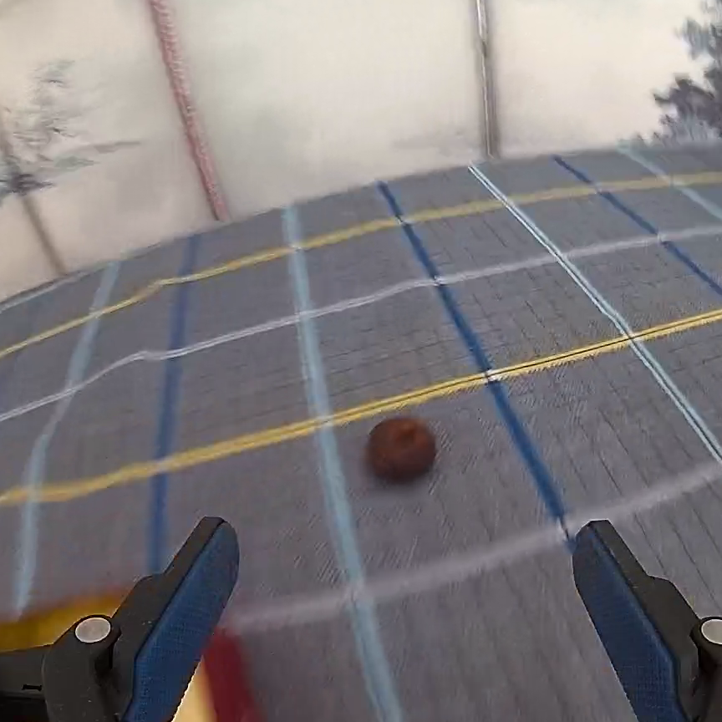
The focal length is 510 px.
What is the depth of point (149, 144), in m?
0.739
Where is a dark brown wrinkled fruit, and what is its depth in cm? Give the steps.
Location: (403, 447)
Edges: (366, 449), (435, 449)
Span in pixels = 435 - 366 = 69 px
Actual span ≈ 3.5 cm
Depth = focal length · actual span / span in pixels = 510 · 3.5 / 69 = 25.9 cm
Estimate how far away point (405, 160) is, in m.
0.846
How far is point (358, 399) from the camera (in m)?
0.311
